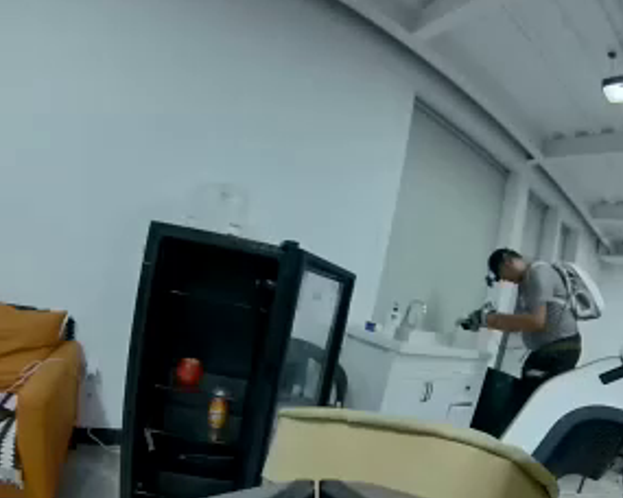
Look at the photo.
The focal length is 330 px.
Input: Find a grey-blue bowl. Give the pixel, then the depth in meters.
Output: not in frame
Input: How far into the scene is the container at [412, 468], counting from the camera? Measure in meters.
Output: 0.10 m
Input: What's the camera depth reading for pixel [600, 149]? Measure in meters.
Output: 2.44 m
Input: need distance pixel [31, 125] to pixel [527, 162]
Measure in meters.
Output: 3.82 m
